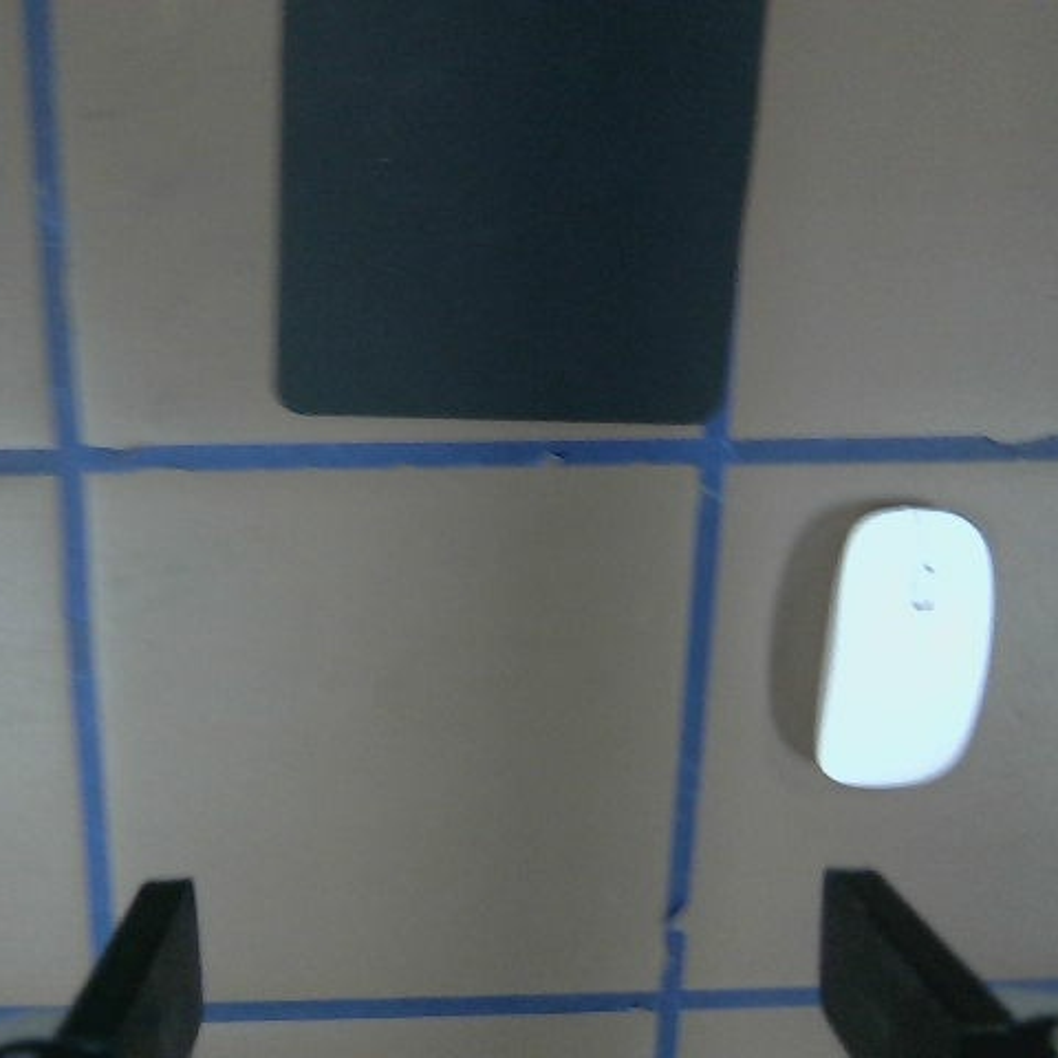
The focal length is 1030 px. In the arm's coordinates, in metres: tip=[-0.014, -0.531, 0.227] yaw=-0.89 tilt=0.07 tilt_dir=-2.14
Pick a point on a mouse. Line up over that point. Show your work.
Mouse: at (915, 583)
Where the gripper would land: (447, 574)
Error right in the image: about 0.169 m
Error up in the image: about -0.002 m
Image right, in the arm's axes = (cos(yaw), sin(yaw)) = (cos(-0.89), sin(-0.89)) = (0.629, -0.777)
Image up, in the arm's axes = (-sin(yaw), cos(yaw)) = (0.777, 0.629)
Move = error right * image right + error up * image up = 0.169 * (0.629, -0.777) + (-0.002) * (0.777, 0.629) = (0.105, -0.133) m
Goal = tip + move = (-0.014, -0.531) + (0.105, -0.133) = (0.091, -0.664) m
Distance to move = sqrt(0.105^2 + (-0.133)^2) = 0.169 m
Lined up already (within 0.02 m)? 0.169 >= 0.02, so no
